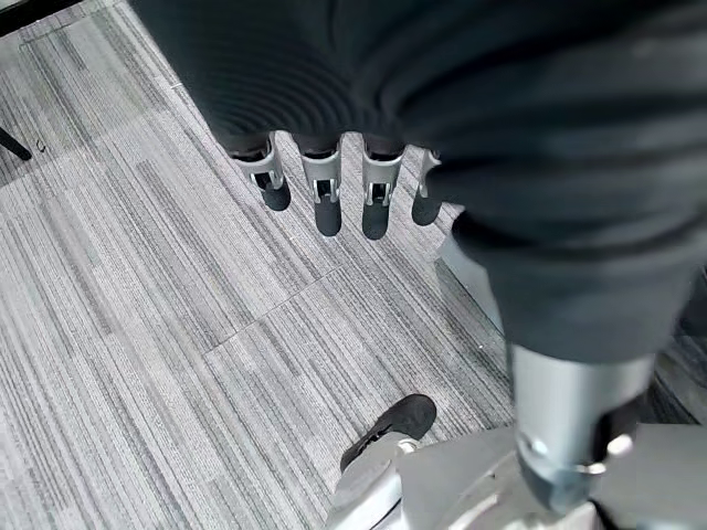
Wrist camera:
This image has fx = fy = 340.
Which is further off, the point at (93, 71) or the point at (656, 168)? the point at (93, 71)
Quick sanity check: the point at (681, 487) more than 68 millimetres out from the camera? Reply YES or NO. YES
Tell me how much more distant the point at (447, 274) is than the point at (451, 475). 411 millimetres
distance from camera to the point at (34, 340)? 569 millimetres
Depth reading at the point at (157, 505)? 509 millimetres
